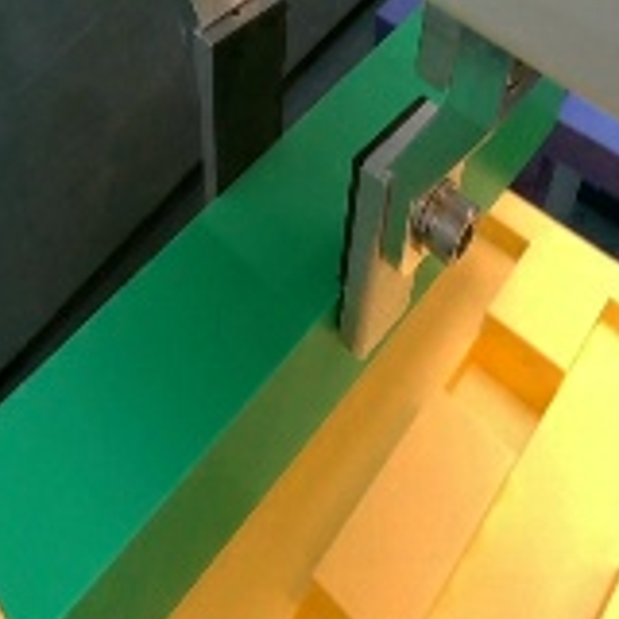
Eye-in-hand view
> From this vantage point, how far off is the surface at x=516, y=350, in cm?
23.5 centimetres
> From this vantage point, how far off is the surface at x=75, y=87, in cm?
30.5 centimetres
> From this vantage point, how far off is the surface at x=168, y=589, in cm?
12.5 centimetres
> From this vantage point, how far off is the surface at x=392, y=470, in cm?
20.6 centimetres
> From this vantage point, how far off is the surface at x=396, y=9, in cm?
30.3 centimetres
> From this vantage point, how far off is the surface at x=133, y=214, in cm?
32.1 centimetres
